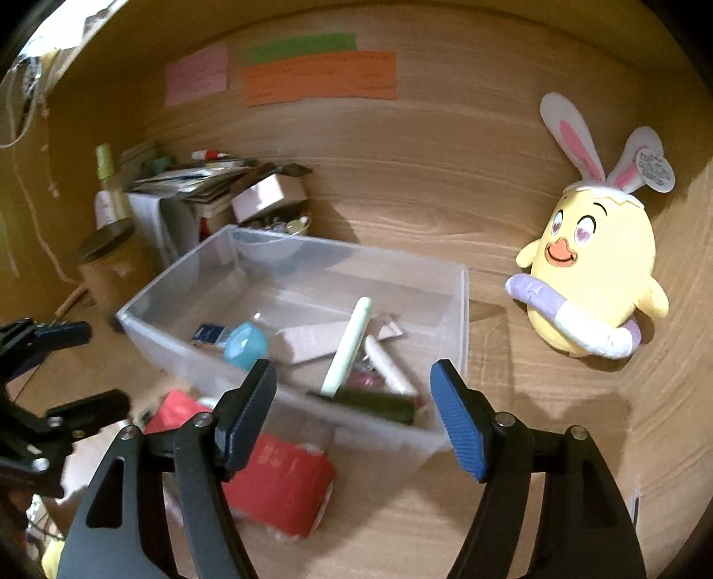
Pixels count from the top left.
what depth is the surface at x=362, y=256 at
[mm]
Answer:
around 250 mm
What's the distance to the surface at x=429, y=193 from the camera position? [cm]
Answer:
around 31.5 cm
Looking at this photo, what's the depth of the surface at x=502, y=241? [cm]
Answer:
around 31.8 cm
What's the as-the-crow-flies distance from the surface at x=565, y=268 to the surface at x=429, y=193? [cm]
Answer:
around 18.6 cm
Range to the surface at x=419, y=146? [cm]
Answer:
around 28.3 cm
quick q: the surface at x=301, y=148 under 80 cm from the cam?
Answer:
yes
